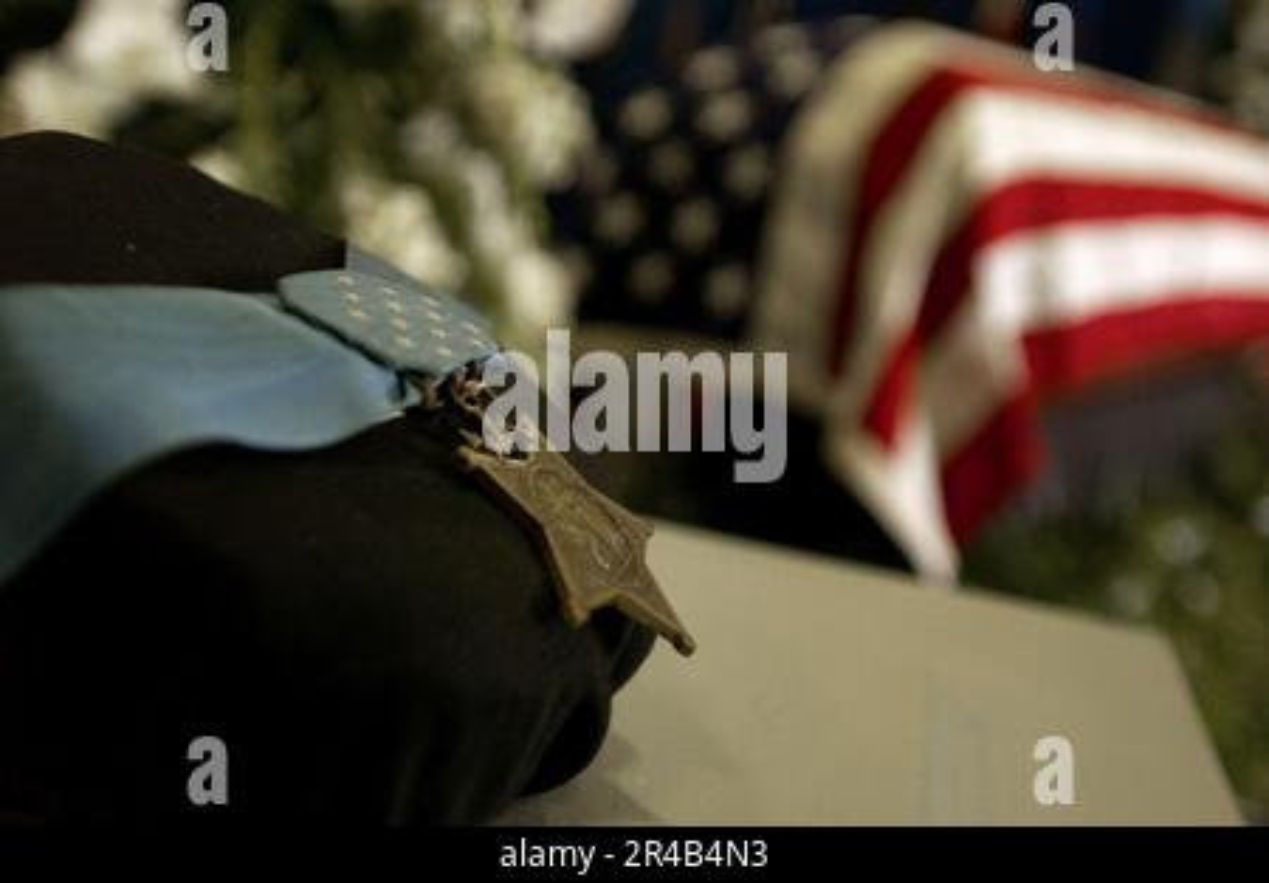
please estimate depth for the bronze medal pendant
Answer: Approximately 13.8 inches.
